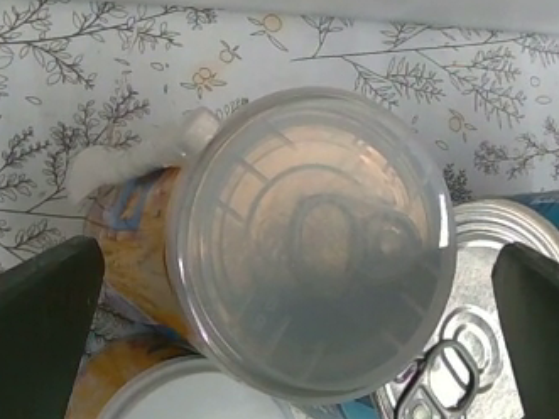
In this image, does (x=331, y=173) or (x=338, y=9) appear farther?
(x=338, y=9)

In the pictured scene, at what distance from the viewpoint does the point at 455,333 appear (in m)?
0.191

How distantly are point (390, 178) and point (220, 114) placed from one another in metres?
0.148

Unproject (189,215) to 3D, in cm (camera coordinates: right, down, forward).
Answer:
(-1.7, 0.1, 12.7)

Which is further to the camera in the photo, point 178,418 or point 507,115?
point 507,115

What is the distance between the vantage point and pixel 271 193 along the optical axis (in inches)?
5.19

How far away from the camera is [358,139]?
140mm

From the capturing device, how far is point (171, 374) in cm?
19.3

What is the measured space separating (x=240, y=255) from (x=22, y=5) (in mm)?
172

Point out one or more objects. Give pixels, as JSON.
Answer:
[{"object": "clear-lidded canister", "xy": [311, 217]}]

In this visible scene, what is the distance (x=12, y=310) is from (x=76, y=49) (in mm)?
168

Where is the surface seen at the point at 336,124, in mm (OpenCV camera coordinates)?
(12, -18, 138)

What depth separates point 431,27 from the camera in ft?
1.067

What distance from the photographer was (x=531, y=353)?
0.414 feet

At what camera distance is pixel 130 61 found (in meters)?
0.264

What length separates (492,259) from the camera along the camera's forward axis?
196 mm

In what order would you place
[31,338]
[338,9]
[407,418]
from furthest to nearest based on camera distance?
[338,9], [407,418], [31,338]

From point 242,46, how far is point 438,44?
10.6 cm
